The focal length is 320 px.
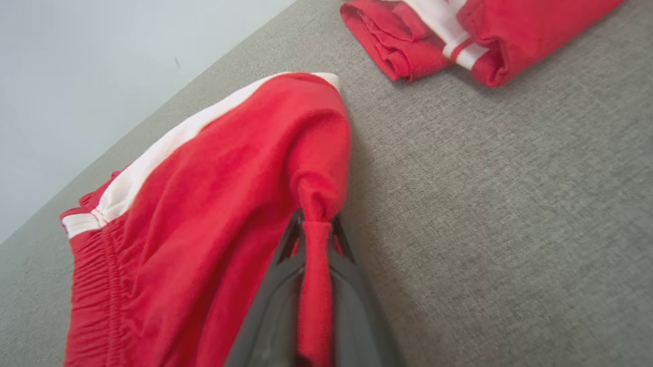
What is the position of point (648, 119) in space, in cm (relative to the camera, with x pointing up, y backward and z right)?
(2.2, -10.4, 11.2)

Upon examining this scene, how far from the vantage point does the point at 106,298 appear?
0.412ft

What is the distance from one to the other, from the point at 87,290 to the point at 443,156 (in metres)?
0.162

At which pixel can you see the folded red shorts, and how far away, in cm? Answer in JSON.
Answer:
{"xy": [206, 210], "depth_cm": 12.9}

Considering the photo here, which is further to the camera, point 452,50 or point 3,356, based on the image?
point 3,356

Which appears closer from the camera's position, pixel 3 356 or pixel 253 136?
pixel 253 136

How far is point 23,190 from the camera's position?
0.577 m

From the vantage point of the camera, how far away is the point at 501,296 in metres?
0.101

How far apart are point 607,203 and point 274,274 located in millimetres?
107

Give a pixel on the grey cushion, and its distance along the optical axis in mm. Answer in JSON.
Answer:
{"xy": [525, 242], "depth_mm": 106}

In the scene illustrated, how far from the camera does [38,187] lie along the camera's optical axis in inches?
22.93

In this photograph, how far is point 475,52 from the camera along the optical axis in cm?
13.3

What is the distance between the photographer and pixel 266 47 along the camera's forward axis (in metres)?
0.291

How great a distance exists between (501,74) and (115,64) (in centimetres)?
57.9

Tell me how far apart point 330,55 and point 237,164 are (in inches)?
4.83

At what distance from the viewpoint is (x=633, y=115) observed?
10.8 centimetres

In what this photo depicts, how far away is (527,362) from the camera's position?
3.53 inches

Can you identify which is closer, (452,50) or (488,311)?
(488,311)

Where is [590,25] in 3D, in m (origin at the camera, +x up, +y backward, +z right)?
(0.067, -0.129, 0.113)
